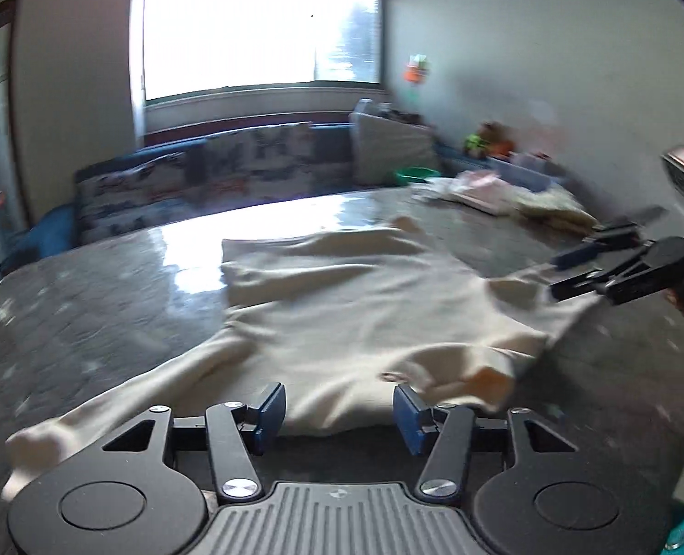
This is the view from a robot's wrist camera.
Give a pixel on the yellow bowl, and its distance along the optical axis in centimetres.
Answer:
This photo doesn't show any yellow bowl.
Where in the image can you see a green bowl?
Answer:
(x=414, y=173)
Which sits further from the lens, the spot at pixel (x=483, y=409) or the spot at pixel (x=273, y=152)? Reply in plain English.
Answer:
Of the two, the spot at pixel (x=273, y=152) and the spot at pixel (x=483, y=409), the farther is the spot at pixel (x=273, y=152).
what is distance of the spot at pixel (x=376, y=141) to the camera
Round it. Reply in plain English.
Answer:
Looking through the camera, the spot at pixel (x=376, y=141) is about 196 cm away.
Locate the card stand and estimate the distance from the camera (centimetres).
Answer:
I can't tell, because I don't see any card stand.
Point to the cream long-sleeved shirt.
Answer:
(x=338, y=316)
